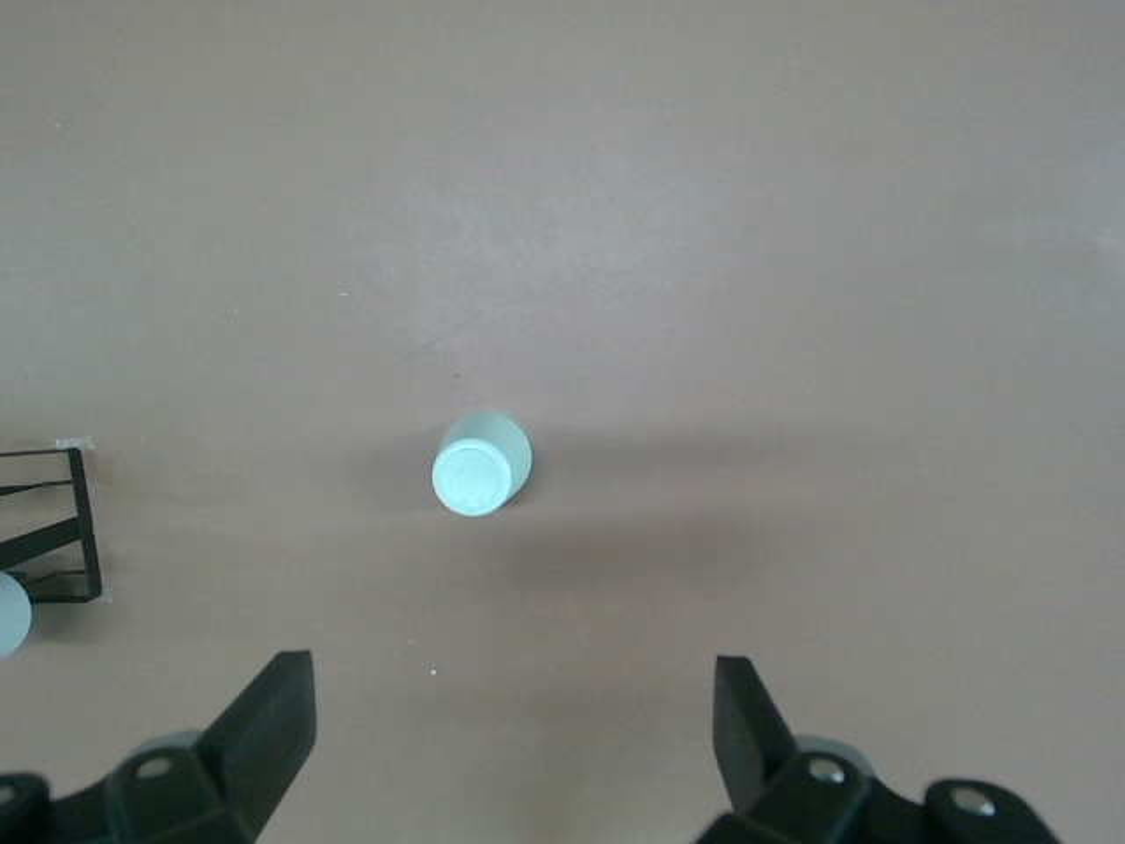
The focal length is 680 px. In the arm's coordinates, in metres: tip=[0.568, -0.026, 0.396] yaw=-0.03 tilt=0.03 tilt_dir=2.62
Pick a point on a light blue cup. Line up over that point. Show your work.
Light blue cup: at (482, 466)
Where the gripper would land: (560, 447)
Error right in the image ≈ -0.052 m
Error up in the image ≈ -0.001 m
Image right, in the arm's axes = (cos(yaw), sin(yaw)) = (cos(-0.03), sin(-0.03)) = (1.000, -0.030)
Image up, in the arm's axes = (-sin(yaw), cos(yaw)) = (0.030, 1.000)
Move = error right × image right + error up × image up = -0.052 × (1.000, -0.030) + (-0.001) × (0.030, 1.000) = (-0.052, 0.001) m
New position = tip + move = (0.568, -0.026) + (-0.052, 0.001) = (0.516, -0.025) m
Length of the move = √((-0.052)² + 0.001²) = 0.052 m
Lined up already (within 0.02 m)? 0.052 ≥ 0.02, so no
